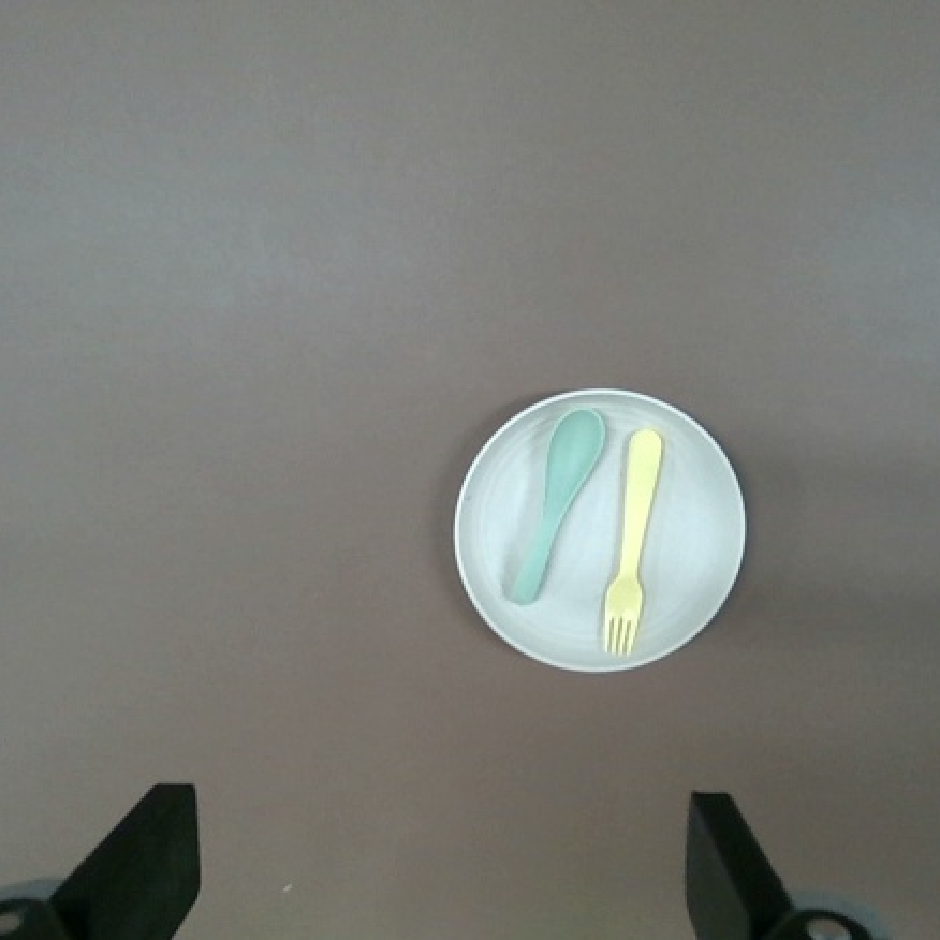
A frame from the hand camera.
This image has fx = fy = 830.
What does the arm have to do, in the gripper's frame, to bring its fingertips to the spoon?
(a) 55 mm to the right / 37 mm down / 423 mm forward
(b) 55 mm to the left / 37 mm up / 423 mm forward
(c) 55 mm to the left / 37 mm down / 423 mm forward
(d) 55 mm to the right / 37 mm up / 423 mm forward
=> d
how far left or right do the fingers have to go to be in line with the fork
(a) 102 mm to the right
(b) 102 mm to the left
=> a
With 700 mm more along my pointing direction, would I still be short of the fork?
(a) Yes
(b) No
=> b
